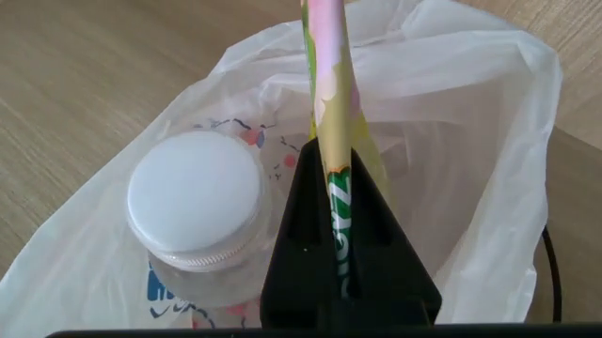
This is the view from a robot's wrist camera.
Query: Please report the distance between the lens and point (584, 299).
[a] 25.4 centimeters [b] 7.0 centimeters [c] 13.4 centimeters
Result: [a]
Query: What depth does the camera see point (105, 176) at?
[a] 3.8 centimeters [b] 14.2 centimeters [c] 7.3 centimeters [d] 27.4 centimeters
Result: [d]
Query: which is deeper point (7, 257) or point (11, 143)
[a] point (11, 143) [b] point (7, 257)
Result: [a]
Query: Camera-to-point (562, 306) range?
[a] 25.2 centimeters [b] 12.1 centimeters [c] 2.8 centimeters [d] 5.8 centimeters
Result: [a]
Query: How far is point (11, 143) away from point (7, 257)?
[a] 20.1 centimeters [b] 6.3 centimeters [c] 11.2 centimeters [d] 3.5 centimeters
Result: [c]
